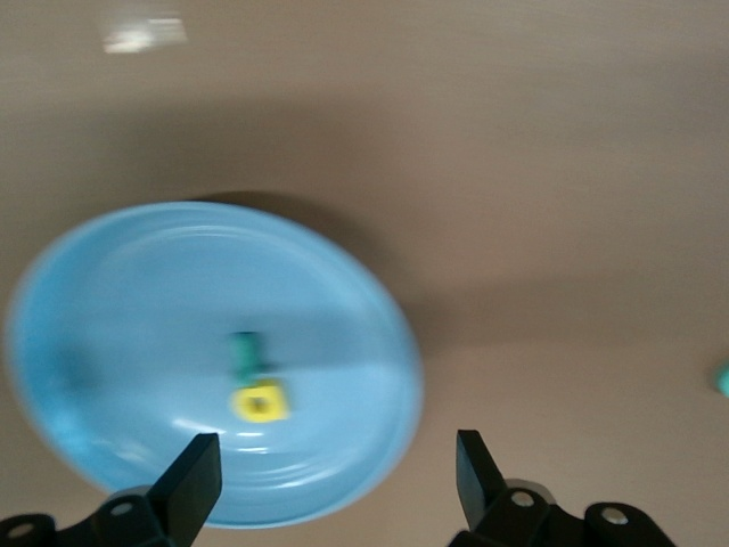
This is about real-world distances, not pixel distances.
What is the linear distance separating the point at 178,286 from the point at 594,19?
22.2 cm

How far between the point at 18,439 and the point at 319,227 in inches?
9.24

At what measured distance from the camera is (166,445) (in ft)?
0.855

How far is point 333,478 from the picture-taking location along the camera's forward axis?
26.0 centimetres

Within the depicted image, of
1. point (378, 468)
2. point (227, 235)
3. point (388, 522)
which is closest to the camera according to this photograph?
point (227, 235)

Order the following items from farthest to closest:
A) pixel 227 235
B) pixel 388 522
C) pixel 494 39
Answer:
pixel 388 522 → pixel 227 235 → pixel 494 39

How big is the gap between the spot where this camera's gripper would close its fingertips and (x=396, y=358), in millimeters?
72

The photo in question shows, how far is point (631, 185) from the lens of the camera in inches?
8.11

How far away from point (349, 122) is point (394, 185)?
35mm

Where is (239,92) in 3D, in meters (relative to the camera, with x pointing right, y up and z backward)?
(-0.056, 0.080, -0.190)

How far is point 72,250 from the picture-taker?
198mm

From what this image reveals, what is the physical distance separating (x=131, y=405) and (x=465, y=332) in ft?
0.634

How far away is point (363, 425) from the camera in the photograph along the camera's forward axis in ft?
0.825

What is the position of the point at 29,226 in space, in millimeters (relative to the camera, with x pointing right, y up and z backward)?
(-166, 26, -215)

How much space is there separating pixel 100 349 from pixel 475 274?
203mm

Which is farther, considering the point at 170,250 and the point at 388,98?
the point at 170,250

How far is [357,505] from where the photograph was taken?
29.3cm

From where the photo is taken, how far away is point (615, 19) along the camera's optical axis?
17.9 centimetres

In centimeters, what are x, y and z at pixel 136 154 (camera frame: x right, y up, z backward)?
(-10.6, 5.7, -20.0)

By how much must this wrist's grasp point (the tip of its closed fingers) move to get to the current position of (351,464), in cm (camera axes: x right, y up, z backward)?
(0.1, -4.6, -9.3)

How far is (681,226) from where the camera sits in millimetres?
214

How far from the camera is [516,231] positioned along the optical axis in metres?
0.215

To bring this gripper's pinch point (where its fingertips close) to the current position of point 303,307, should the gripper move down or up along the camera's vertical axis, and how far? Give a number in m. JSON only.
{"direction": "up", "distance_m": 0.048}

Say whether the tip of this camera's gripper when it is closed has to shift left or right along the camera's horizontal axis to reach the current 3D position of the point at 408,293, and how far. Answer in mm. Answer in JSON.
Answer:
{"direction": "right", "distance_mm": 31}

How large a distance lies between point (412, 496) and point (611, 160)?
23.1 cm

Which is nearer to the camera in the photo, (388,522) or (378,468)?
(378,468)

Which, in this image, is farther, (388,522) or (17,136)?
(388,522)
